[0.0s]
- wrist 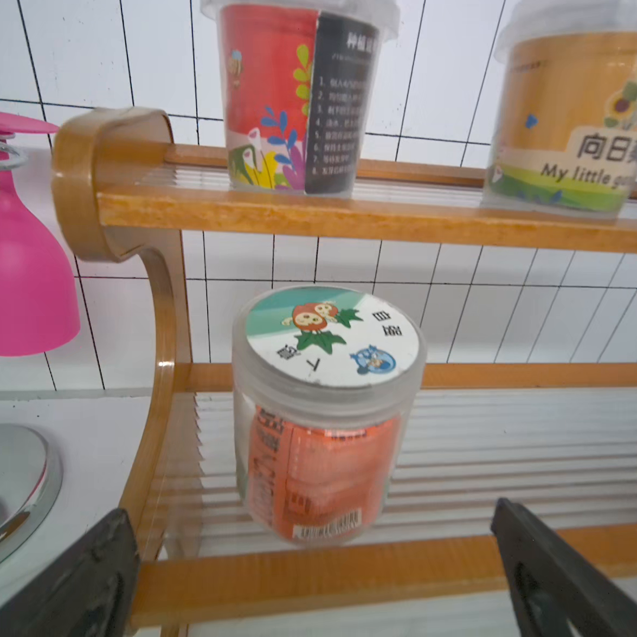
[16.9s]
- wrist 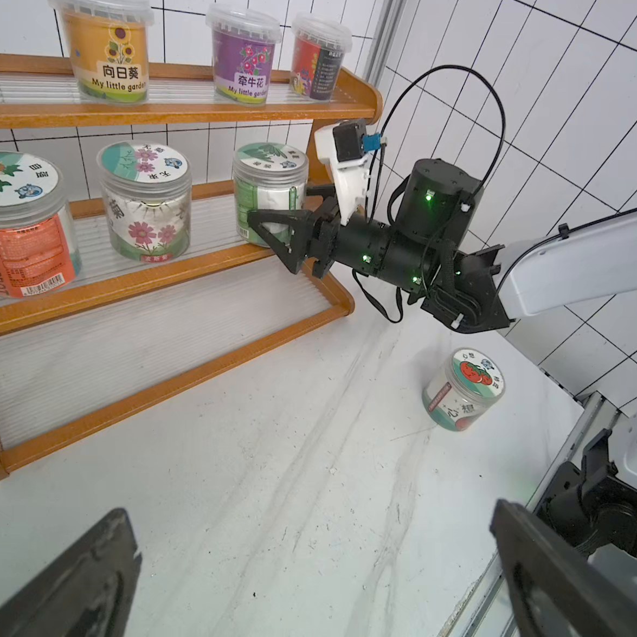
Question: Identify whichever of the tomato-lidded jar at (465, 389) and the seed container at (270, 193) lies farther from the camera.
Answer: the tomato-lidded jar

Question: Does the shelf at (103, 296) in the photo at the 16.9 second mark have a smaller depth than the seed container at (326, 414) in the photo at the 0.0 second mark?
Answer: nope

